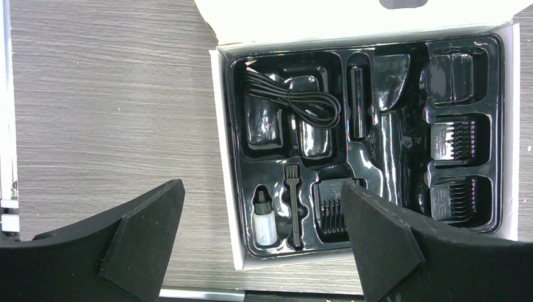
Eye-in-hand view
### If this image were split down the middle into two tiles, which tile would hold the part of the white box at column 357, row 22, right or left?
right

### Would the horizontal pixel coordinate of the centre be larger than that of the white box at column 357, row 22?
no

